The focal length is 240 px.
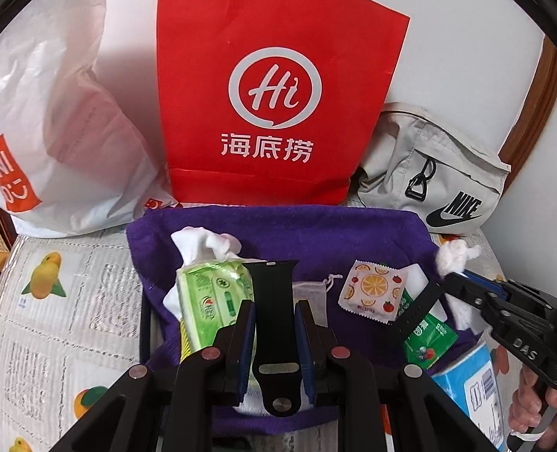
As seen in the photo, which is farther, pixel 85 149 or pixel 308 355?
pixel 85 149

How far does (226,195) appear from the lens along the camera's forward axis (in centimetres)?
29.0

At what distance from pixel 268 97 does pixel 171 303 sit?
20.3cm

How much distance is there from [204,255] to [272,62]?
0.18 m

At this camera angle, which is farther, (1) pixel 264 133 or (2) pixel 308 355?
(1) pixel 264 133

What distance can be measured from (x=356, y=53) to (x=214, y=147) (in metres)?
0.17

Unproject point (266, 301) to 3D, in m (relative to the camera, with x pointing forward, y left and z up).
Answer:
(0.124, 0.006, -0.041)

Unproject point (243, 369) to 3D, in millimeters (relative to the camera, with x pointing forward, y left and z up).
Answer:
(70, 12, -48)

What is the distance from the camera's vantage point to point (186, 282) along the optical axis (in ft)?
0.49

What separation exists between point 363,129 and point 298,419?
27.6 centimetres

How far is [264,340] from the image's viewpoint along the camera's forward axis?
0.11 m

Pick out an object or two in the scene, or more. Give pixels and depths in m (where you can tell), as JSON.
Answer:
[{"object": "green tissue pack", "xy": [212, 299], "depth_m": 0.146}, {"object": "white plastic bag", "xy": [44, 113]}, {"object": "purple towel", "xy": [317, 229], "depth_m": 0.286}, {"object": "orange-print sachet", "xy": [372, 292], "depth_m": 0.228}, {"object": "red paper bag", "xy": [270, 93], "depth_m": 0.200}, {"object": "black watch strap", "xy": [274, 311], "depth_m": 0.121}]

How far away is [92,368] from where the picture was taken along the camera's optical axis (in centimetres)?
14.1

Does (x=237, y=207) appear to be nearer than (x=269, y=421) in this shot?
No

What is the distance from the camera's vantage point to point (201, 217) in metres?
0.24

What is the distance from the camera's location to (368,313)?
216 millimetres

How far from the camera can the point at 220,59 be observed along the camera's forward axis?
0.559 ft

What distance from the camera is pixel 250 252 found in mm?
255
